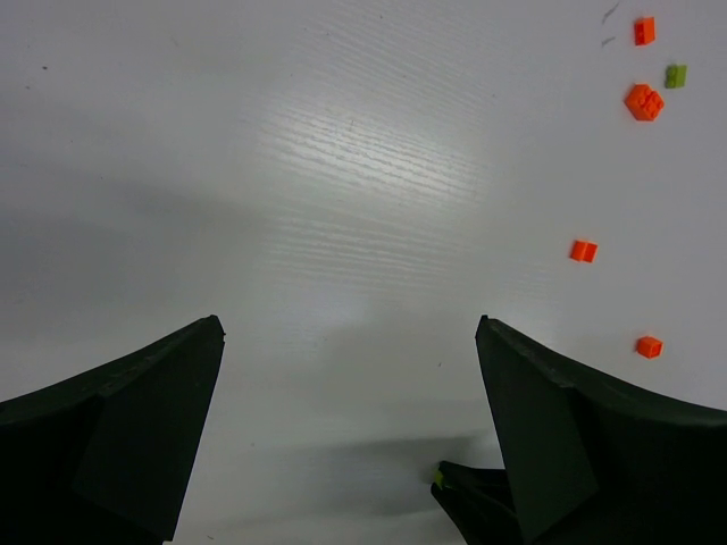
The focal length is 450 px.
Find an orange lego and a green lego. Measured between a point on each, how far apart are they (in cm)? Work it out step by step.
Orange lego: pixel (644, 102), depth ≈ 32.8 cm
Green lego: pixel (677, 70), depth ≈ 33.5 cm
Gap in the image plane ≈ 4.0 cm
Depth gap = 33.5 − 32.8 = 0.7 cm
Distance = √(gap in the image plane² + depth gap²) = √(4.0² + 0.7²) = 4.1 cm
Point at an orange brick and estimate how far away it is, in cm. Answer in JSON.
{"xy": [650, 346], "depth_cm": 43.3}
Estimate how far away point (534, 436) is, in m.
0.10
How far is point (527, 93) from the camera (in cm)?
29.4
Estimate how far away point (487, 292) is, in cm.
33.7
